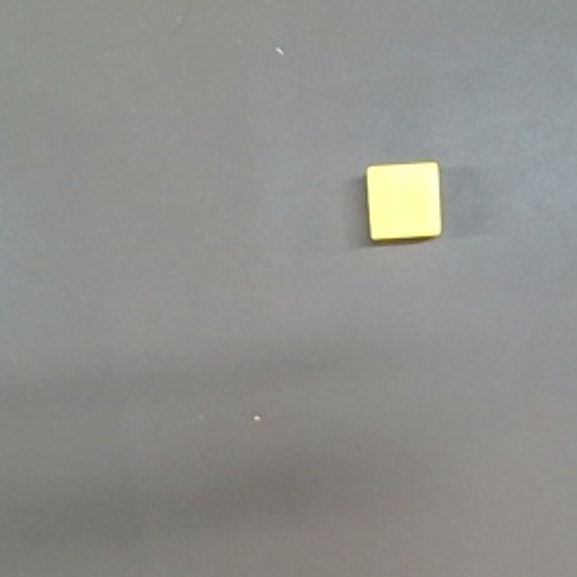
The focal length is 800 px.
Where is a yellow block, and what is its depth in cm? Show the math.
Pixel: (401, 191)
Opposite edges: (402, 165), (407, 239)
Span in the image = √((407 - 402)² + (239 - 165)²) = 74 px
Physical span ≈ 5.0 cm
Distance = focal length × physical span / span in the image = 800 × 5.0 / 74 = 54.1 cm
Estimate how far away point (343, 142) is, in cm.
58.8
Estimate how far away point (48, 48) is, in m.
0.585
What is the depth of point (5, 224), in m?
0.608
